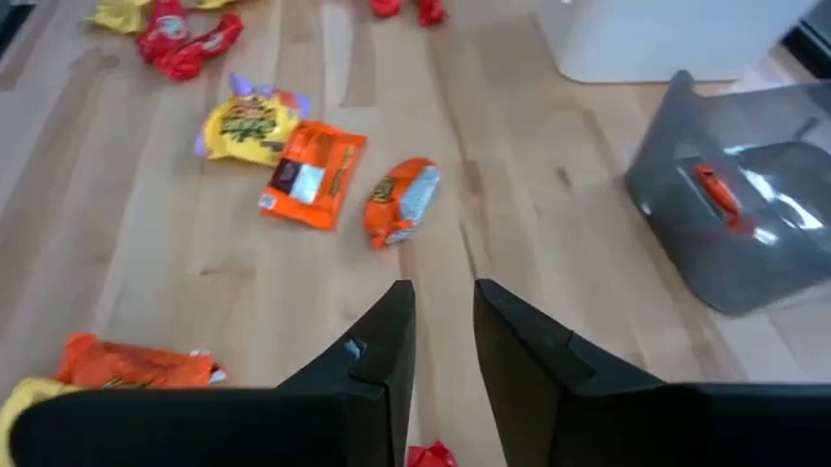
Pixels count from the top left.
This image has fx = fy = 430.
For the orange-red packet at (304, 193), the width is 48 millimeters.
Measured point to point, the grey bin at (751, 260) and the orange-red packet at (304, 193) are 254 millimeters apart.
Of the orange-red packet at (304, 193) and the yellow packet at (35, 388), nearest the camera position is the yellow packet.
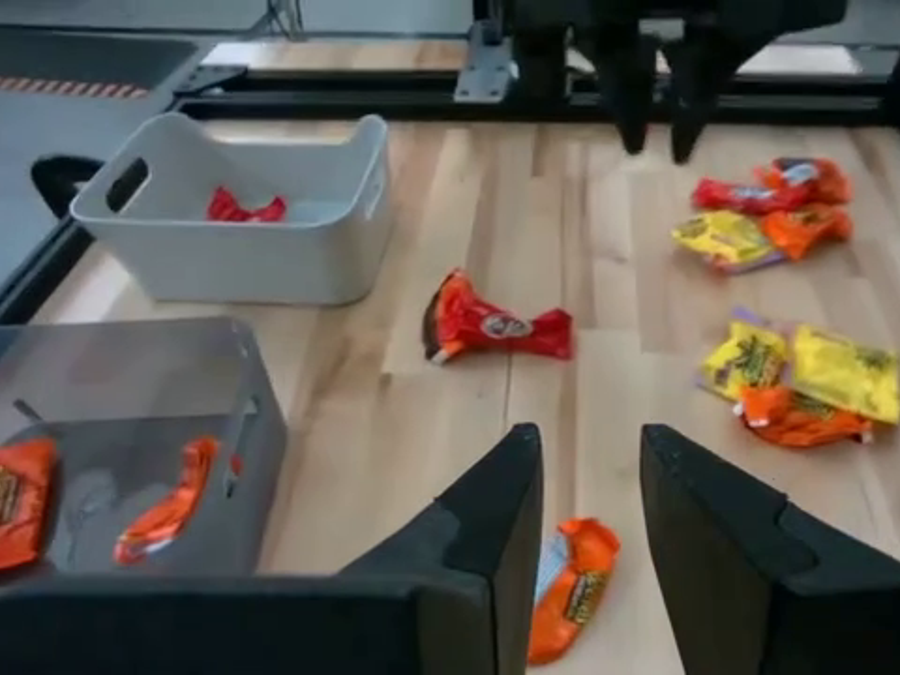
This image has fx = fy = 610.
For the yellow packet at (842, 372), the width is 67 millimeters.
Measured point to point, the red packet at (467, 325) and the yellow packet at (842, 372) are 245 millimeters apart.
